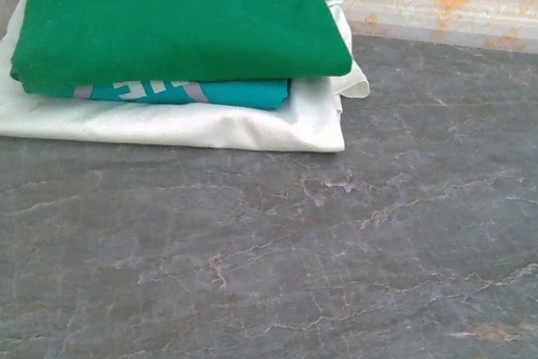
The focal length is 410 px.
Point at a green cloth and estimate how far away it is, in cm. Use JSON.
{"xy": [89, 32], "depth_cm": 28.2}
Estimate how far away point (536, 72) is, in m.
0.374
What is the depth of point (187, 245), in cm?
25.1
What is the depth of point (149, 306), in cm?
22.5
